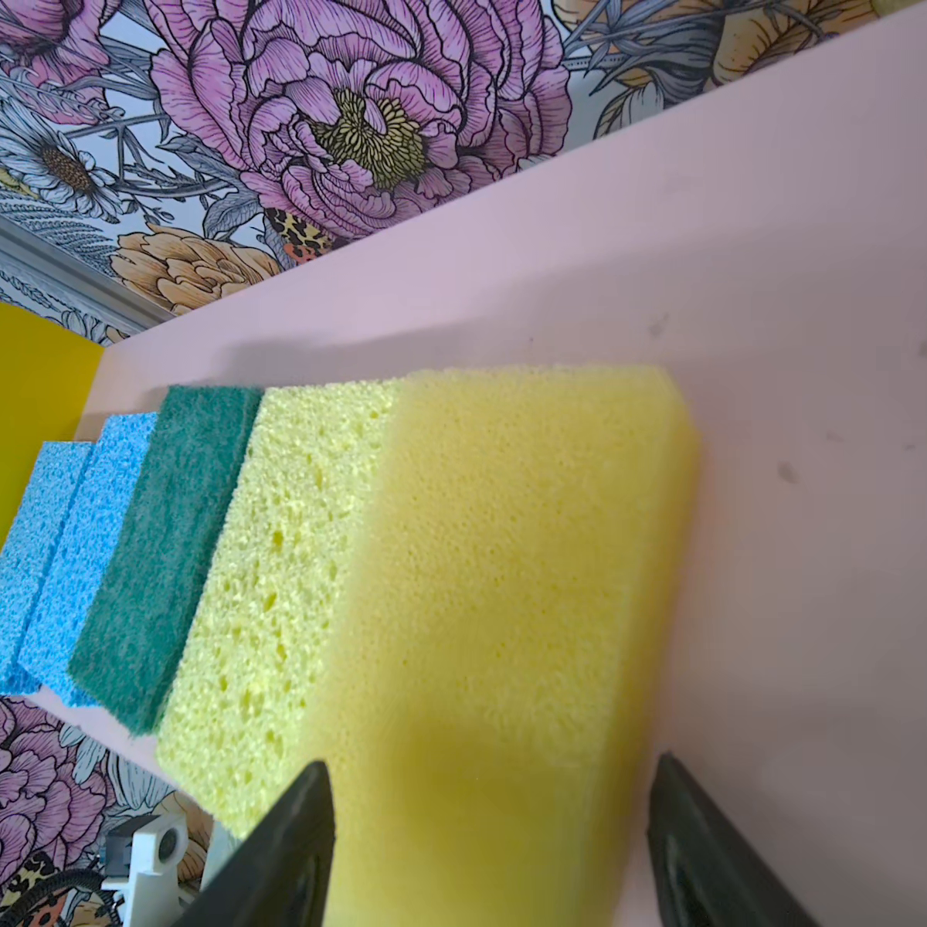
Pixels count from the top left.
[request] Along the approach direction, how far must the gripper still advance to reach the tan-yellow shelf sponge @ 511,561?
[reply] ~2.5 centimeters
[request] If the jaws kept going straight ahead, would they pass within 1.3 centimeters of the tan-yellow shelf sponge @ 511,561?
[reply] no
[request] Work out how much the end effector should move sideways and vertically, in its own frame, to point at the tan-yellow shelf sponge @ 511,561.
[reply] 0.5 centimeters to the right and 2.9 centimeters up
